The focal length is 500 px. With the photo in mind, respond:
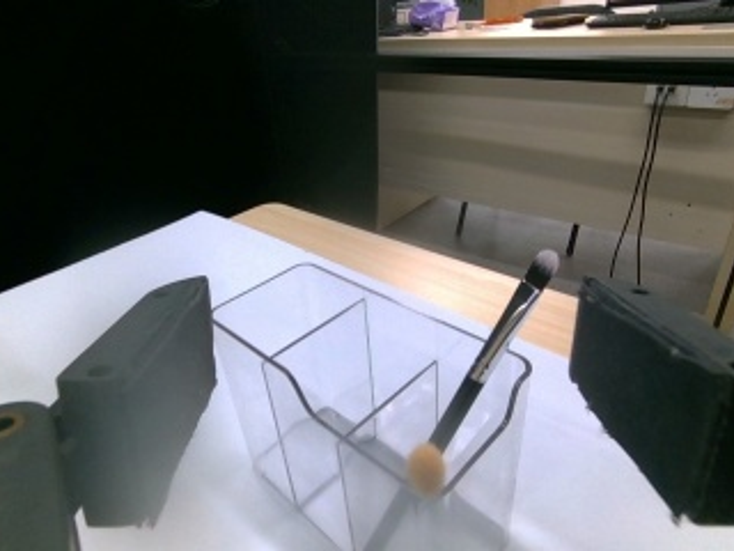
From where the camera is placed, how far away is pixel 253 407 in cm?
22.5

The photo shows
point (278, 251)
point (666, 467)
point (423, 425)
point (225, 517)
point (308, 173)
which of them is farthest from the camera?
point (308, 173)

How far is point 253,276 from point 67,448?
0.391 m

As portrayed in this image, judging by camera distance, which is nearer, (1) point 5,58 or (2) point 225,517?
(2) point 225,517

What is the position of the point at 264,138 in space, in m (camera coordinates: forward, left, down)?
(1.469, 0.304, -0.405)

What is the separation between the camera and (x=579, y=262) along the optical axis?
174.0cm

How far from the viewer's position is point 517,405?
173 millimetres

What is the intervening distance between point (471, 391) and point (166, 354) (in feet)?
0.430

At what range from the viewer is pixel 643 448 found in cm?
8.2

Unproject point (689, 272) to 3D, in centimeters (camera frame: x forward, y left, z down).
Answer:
(155.6, -98.7, -1.1)

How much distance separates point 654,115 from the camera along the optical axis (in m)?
1.182

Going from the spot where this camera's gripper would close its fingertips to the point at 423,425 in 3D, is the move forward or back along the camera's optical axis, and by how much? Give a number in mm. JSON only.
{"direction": "forward", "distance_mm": 99}

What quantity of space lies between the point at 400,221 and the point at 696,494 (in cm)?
208.3

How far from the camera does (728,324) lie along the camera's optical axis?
136.0cm

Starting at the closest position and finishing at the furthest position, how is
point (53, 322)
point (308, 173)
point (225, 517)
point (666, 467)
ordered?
point (666, 467) < point (225, 517) < point (53, 322) < point (308, 173)

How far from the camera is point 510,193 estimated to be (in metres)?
1.530

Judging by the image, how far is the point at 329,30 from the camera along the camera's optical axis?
4.159ft

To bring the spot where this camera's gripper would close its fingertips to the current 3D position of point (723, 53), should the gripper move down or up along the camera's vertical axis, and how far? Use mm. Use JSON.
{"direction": "up", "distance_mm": 363}

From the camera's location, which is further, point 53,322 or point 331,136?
point 331,136

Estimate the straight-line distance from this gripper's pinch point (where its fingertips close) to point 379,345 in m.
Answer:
0.126

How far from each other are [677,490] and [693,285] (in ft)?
5.547

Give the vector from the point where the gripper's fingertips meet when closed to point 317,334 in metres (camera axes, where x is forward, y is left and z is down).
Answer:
(0.100, 0.026, 0.019)

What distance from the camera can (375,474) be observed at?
0.165 m

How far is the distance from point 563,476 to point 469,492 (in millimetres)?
108

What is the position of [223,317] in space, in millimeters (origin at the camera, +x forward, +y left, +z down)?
(222, 65, 19)

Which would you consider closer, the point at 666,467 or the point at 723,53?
the point at 666,467

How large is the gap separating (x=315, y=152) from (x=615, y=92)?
77.9cm
